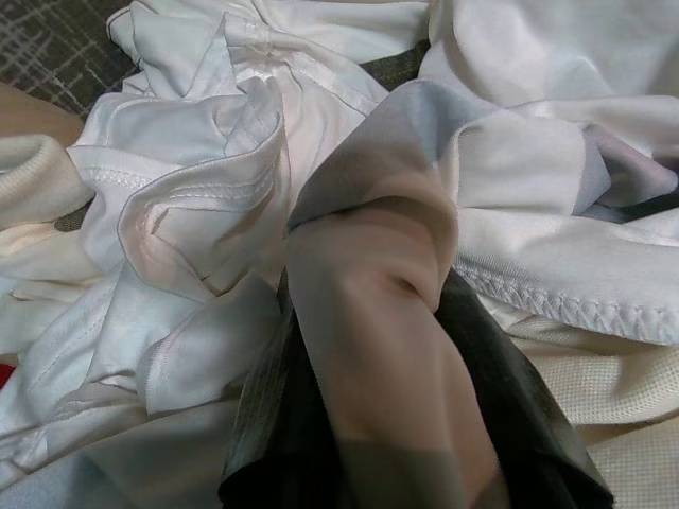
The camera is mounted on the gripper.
So is the surface at (317, 303) further from the camera than 4.9 inches, would you say?
no
Range to the surface at (166, 245), in inches?
5.3
Is the surface at (174, 400) or is the surface at (537, 380) the farther one from the camera?
surface at (174, 400)
Which is the more faraway one, the surface at (582, 393) or the surface at (463, 349)?
surface at (582, 393)
depth from camera for the surface at (197, 36)
I need it in inches.
7.3
